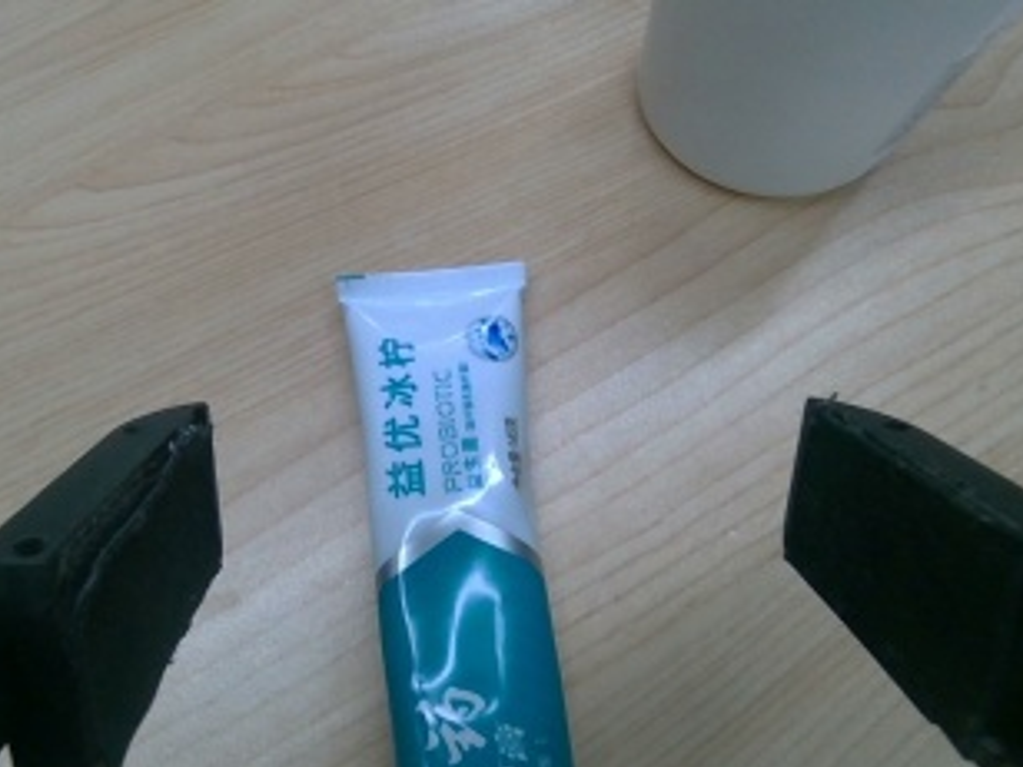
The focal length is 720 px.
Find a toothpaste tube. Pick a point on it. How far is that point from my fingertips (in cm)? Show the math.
Where the fingertips would meet: at (490, 446), depth ≈ 11.4 cm
Toothpaste tube: at (430, 320), depth ≈ 17.0 cm
Ahead = object depth - fingertip depth = 17.0 - 11.4 = 5.6 cm
Right of the fingertips ≈ -0.9 cm
Down from the fingertips ≈ -2.6 cm
Total distance = √(ahead² + right² + down²) = √(5.6² + (-0.9)² + (-2.6)²) = 6.2 cm
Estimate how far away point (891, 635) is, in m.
0.081
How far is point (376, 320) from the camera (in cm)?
17.1
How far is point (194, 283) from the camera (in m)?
0.193
